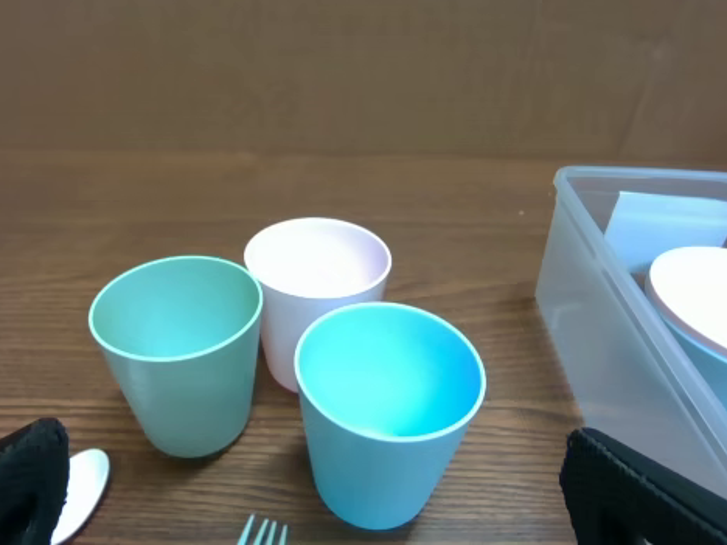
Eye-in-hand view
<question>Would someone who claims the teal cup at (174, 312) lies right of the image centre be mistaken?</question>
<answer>yes</answer>
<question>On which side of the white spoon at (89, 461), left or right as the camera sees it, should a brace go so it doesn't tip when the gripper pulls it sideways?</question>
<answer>right</answer>
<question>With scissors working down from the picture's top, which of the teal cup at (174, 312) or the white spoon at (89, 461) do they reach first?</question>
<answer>the teal cup</answer>
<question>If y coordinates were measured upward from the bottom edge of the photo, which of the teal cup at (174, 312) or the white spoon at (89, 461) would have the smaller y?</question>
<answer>the white spoon</answer>
